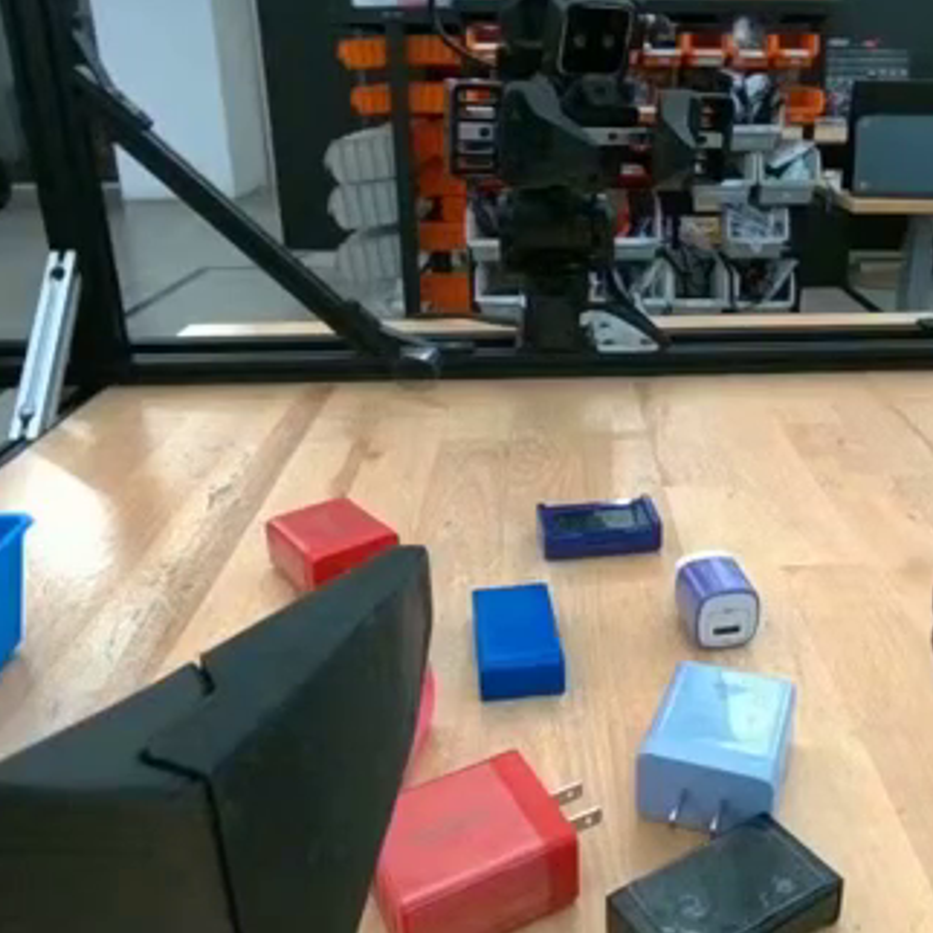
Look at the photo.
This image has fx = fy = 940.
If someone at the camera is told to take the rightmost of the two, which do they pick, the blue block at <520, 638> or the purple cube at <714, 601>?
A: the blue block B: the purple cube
B
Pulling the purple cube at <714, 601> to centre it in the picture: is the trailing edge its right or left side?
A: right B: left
A
